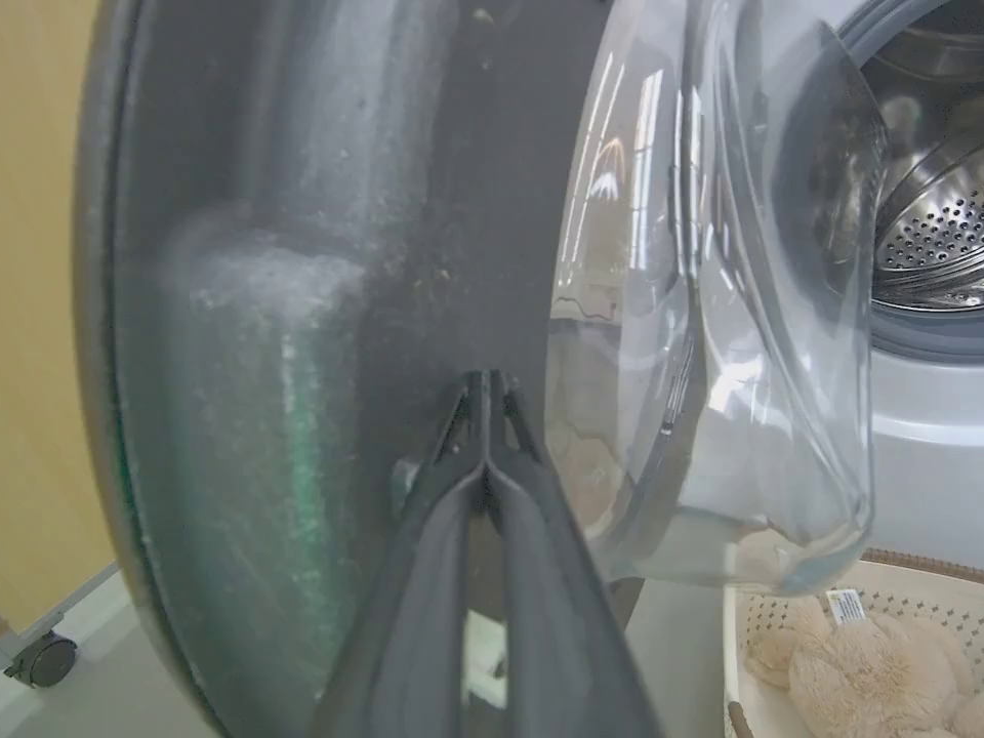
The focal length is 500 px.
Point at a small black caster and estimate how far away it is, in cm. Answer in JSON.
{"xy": [42, 659], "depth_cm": 60.2}
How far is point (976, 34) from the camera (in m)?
0.35
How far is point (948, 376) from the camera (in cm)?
45.1
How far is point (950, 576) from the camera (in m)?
0.44
